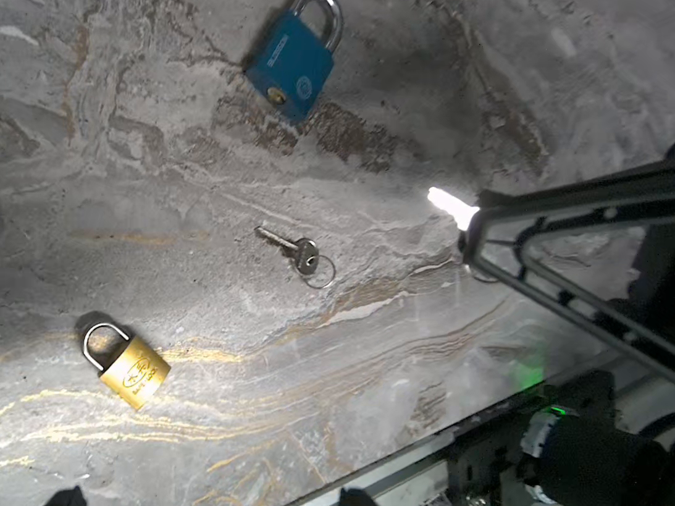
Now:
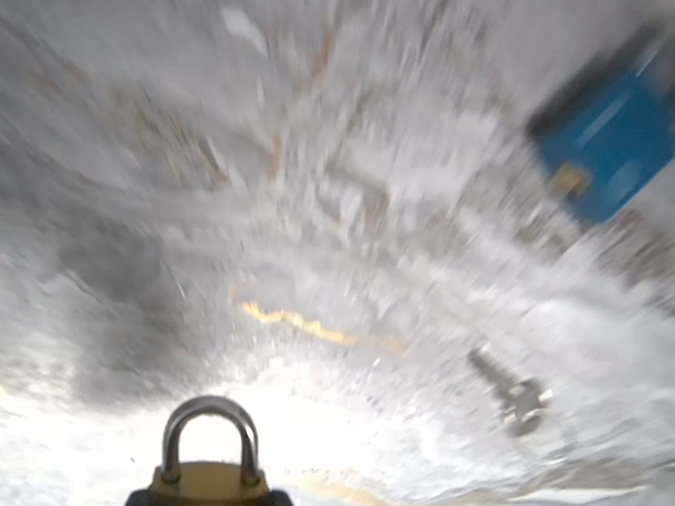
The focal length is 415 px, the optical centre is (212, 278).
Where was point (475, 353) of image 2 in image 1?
[258, 228]
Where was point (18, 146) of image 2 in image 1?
out of view
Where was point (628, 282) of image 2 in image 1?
[343, 156]
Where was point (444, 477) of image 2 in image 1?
[268, 323]
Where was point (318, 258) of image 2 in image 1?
[124, 187]
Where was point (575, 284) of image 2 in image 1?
[310, 164]
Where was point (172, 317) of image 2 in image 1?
[24, 256]
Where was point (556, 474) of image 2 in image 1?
[342, 300]
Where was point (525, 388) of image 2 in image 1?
[301, 245]
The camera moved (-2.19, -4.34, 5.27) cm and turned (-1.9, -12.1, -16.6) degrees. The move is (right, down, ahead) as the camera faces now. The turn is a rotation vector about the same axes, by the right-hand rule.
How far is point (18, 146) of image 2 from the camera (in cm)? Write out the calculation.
In image 1: out of view, so can't triangulate
Depth by eye: about 11.9 cm
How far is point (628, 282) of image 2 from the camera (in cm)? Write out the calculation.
In image 1: (343, 156)
Lens distortion: small, but non-square pixels can throw off triangulation
Depth by eye: about 16.1 cm
